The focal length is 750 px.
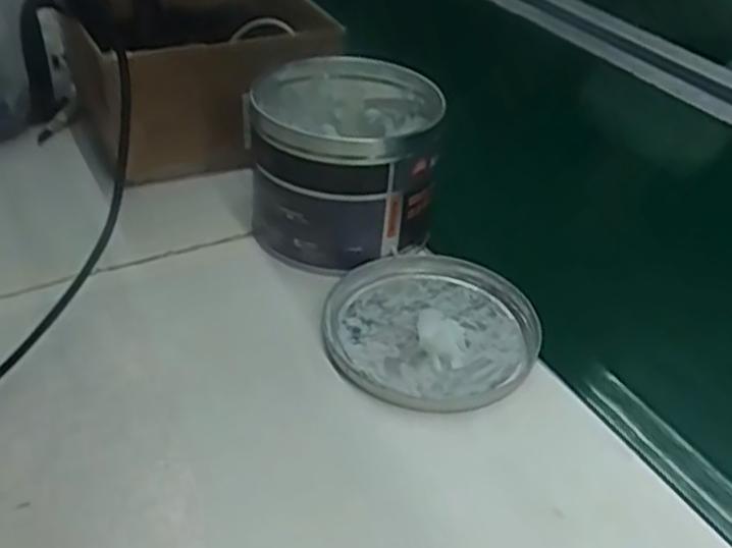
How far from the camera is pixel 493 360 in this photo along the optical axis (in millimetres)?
448

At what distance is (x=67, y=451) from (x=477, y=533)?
206 mm

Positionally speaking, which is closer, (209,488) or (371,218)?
(209,488)

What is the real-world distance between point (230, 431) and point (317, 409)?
48mm

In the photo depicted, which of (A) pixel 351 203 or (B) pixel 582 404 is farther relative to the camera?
(A) pixel 351 203

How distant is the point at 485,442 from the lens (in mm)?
397

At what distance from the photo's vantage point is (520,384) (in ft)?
1.412

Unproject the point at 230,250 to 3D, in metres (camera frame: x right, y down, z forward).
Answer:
(-0.093, -0.016, 0.517)

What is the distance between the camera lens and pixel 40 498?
0.354m

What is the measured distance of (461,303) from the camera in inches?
19.26

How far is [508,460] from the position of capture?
1.270 ft

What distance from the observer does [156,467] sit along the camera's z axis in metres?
0.372

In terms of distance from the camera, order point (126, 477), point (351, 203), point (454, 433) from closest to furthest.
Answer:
point (126, 477) < point (454, 433) < point (351, 203)

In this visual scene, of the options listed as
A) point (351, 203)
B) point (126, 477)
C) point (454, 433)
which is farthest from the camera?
point (351, 203)

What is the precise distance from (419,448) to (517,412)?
0.061 m

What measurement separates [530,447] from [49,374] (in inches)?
10.27

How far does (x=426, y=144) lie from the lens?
0.469m

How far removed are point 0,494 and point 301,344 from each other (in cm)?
17.2

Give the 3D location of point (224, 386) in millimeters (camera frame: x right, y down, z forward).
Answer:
(-79, 63, 419)

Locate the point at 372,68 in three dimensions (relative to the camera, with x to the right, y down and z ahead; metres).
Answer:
(0.005, -0.145, 0.528)

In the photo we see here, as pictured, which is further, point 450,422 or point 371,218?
point 371,218

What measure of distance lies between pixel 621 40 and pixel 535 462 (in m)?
0.784

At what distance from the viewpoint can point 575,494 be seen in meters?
0.371
